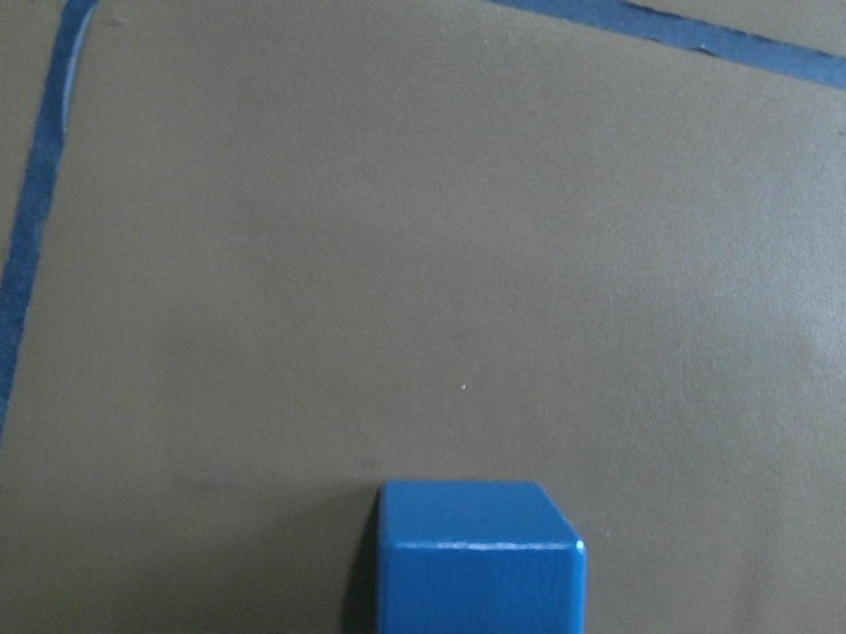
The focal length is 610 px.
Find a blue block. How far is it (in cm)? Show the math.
Position in the image: (480, 558)
Edges: (378, 557), (586, 557)
Apparent size = 586 - 378 = 208 px
Actual size ≈ 4.9 cm
Depth = focal length · actual size / apparent size = 610 · 4.9 / 208 = 14.4 cm
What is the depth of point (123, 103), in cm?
18.5
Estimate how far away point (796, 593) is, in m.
0.20
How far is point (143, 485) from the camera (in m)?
0.19
